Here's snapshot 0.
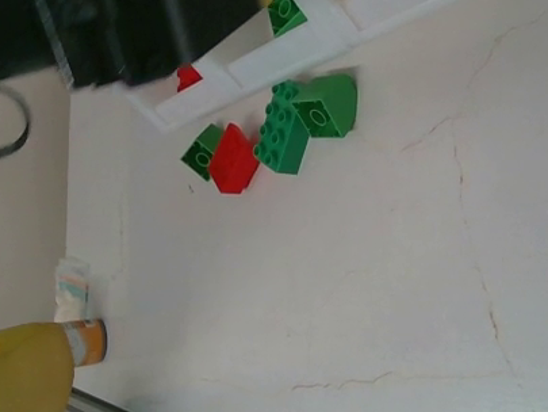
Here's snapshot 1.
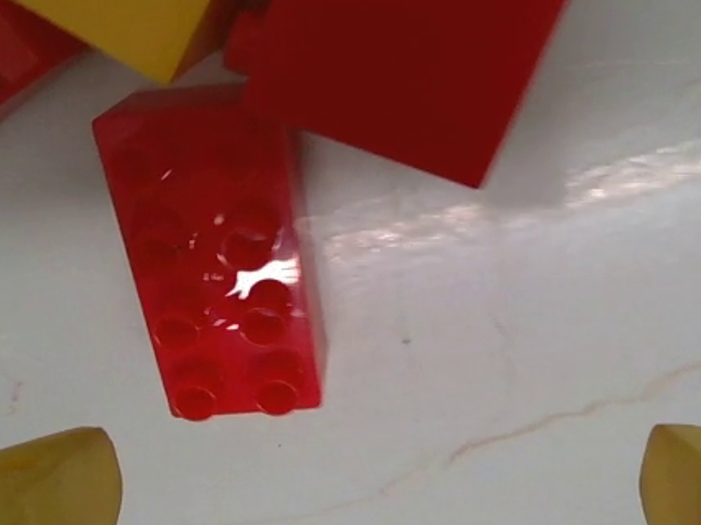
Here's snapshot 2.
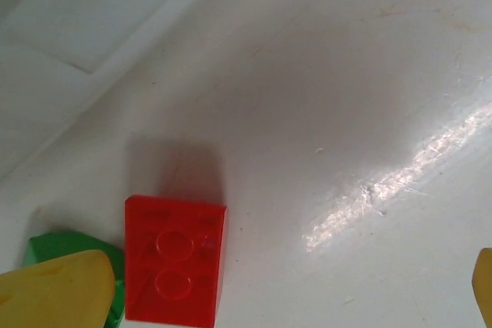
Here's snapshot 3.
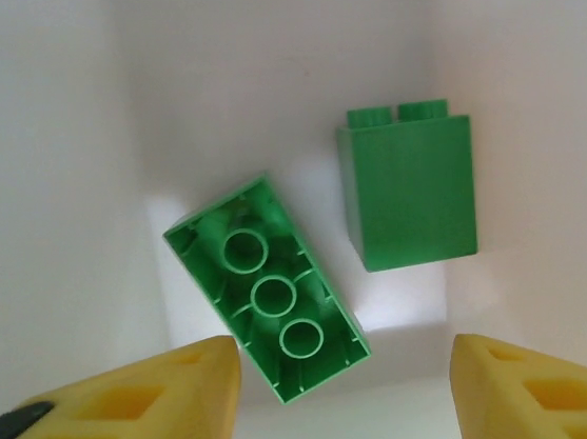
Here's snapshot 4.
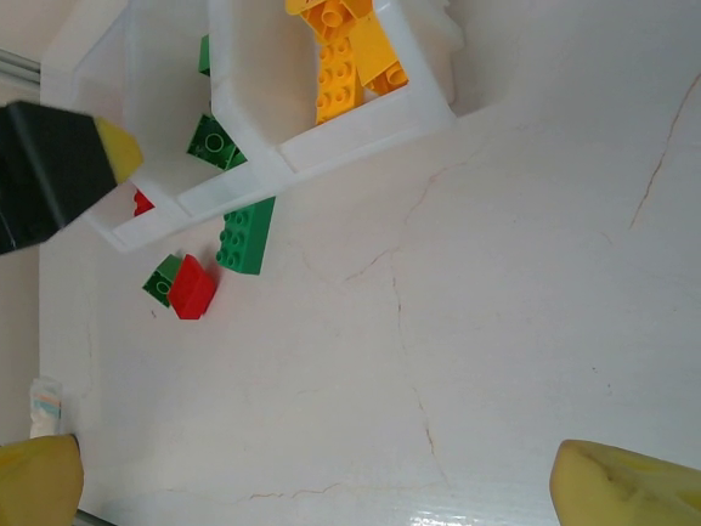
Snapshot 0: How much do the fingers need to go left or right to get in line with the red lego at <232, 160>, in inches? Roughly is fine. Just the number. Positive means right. -3
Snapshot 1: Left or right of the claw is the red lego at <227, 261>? left
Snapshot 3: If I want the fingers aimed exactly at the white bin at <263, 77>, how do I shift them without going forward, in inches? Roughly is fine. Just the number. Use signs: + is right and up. [-1, 2]
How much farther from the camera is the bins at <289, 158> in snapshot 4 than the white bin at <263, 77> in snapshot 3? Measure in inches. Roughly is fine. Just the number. 7
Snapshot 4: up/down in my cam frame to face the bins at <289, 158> up
